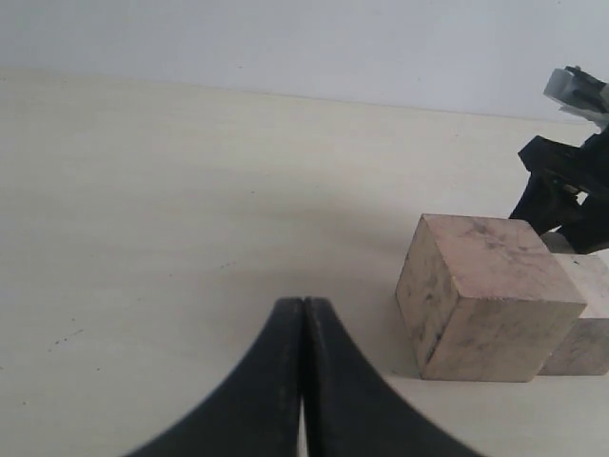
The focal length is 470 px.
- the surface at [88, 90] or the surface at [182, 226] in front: The surface at [182, 226]
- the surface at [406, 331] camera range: 0.343 metres
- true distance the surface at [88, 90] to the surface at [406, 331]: 0.508 metres
